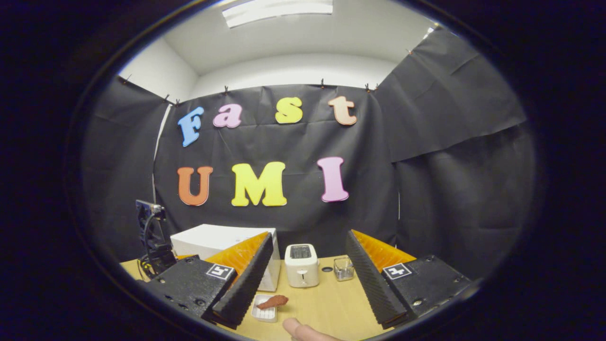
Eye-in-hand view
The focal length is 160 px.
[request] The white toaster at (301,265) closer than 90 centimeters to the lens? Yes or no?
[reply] Yes
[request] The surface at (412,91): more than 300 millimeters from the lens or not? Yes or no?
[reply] Yes
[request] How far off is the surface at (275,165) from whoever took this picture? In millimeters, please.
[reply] 938 millimeters
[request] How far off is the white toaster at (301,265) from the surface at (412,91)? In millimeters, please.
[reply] 1167 millimeters
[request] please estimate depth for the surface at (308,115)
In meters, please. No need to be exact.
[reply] 1.00 meters
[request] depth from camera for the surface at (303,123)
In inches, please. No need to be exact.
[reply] 39 inches
